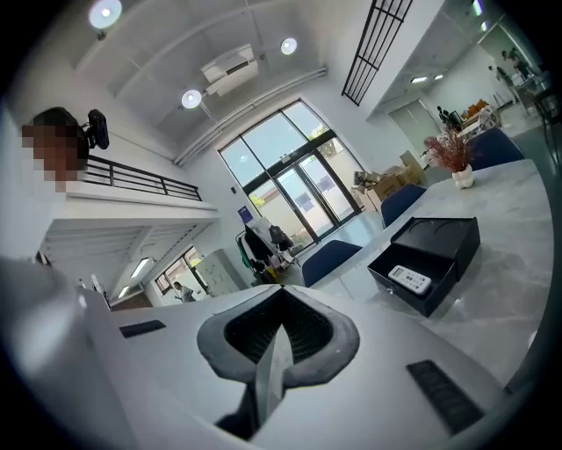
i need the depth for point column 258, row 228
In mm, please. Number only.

3416

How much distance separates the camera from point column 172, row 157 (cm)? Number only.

347.2

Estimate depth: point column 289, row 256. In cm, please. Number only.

336.7

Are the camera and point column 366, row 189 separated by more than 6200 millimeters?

no

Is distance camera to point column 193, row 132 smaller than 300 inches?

yes

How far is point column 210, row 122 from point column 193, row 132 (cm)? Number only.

71.0

